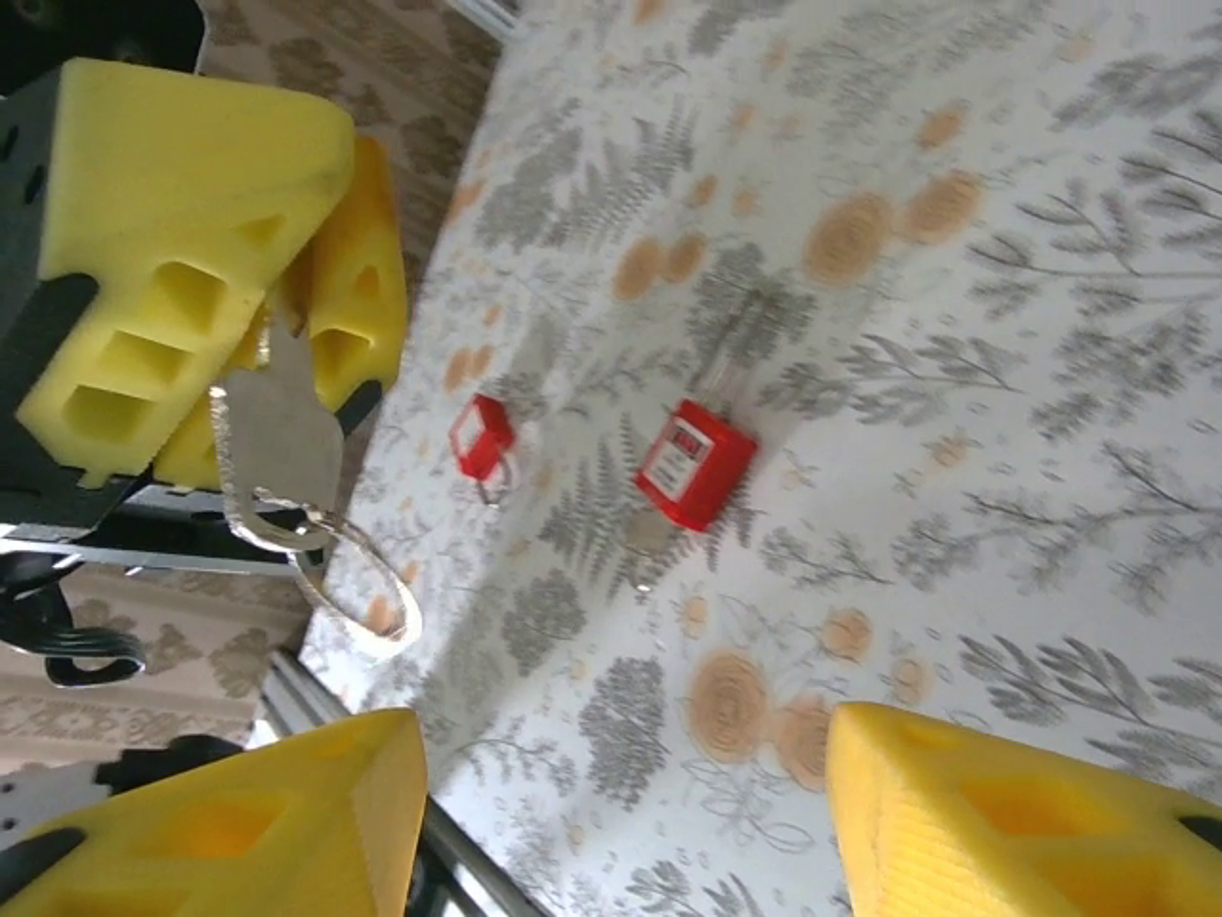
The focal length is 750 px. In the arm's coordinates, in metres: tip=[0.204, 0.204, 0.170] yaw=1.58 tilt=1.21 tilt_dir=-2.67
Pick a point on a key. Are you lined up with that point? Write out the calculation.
Key: at (277, 430)
Spot straight below the gripper: (1119, 816)
Gap right in the picture ≈ -0.018 m
Gap up in the picture ≈ 0.037 m
Picture right, in the arm's axes = (cos(yaw), sin(yaw)) = (cos(1.58), sin(1.58)) = (-0.009, 1.000)
Picture up, in the arm's axes = (-sin(yaw), cos(yaw)) = (-1.000, -0.009)
Move = gap right × picture right + gap up × picture up = -0.018 × (-0.009, 1.000) + 0.037 × (-1.000, -0.009) = (-0.037, -0.018) m
New position = tip + move = (0.204, 0.204) + (-0.037, -0.018) = (0.167, 0.186) m
Distance to move = √((-0.037)² + (-0.018)²) = 0.041 m
Lined up (within 0.02 m)? 0.041 ≥ 0.02, so no
